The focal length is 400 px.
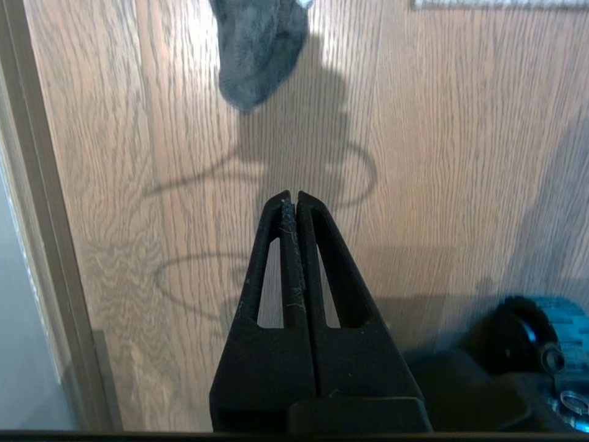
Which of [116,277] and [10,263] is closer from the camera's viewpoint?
[10,263]

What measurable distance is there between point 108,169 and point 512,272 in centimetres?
53.4

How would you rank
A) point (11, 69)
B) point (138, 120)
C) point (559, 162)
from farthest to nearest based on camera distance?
point (559, 162) → point (138, 120) → point (11, 69)

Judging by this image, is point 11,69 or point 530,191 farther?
point 530,191

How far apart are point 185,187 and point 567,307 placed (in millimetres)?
471

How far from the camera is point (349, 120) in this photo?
0.47 metres

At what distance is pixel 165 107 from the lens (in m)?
0.44

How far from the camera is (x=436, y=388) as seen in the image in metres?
0.48

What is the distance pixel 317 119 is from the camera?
46.3 centimetres

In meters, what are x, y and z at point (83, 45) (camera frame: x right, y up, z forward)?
(-0.225, 0.186, 0.410)

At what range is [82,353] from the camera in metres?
0.53

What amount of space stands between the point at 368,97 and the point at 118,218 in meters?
0.33

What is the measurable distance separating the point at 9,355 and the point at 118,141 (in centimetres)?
26.1

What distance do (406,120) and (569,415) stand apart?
1.054ft

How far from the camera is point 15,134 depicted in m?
0.38

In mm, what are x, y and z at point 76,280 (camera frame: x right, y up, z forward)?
(-289, -79, 508)

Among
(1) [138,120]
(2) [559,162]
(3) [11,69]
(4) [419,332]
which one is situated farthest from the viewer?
(4) [419,332]

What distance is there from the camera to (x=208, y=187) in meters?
0.48

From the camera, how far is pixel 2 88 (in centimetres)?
36.5

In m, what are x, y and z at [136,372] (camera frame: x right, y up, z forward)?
(-0.240, -0.230, 0.585)

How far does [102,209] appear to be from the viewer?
0.48 metres

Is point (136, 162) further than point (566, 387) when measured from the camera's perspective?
Yes

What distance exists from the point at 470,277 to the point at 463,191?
0.12 m
